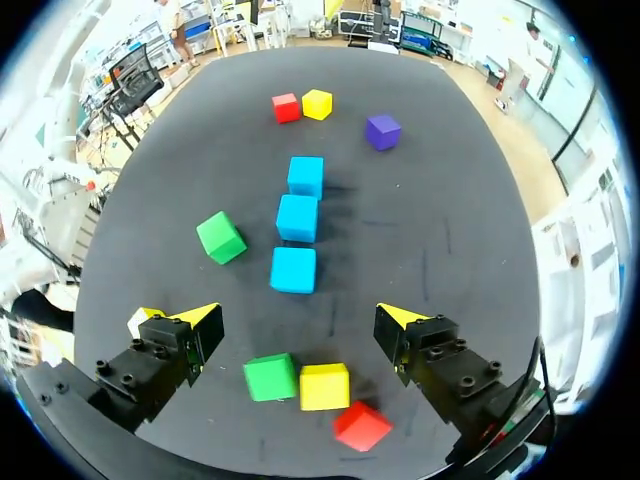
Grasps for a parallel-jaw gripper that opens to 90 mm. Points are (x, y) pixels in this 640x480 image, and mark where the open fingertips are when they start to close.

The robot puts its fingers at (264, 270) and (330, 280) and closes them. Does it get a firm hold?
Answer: Yes

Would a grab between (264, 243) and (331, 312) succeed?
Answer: Yes

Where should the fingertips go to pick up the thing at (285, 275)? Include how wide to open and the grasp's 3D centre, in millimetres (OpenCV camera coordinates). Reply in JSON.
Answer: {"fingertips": [[265, 273], [329, 276]], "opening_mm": 53, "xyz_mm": [-8, 34, 170]}

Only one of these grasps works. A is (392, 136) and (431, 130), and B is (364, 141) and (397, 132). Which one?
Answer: B

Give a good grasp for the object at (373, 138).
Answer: [[356, 142], [403, 132]]

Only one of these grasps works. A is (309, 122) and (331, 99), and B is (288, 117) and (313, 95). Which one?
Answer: A

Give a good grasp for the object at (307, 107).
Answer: [[302, 104], [334, 114]]

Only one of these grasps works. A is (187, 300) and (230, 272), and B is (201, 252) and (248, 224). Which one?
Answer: B

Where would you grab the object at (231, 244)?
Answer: [[203, 256], [249, 227]]

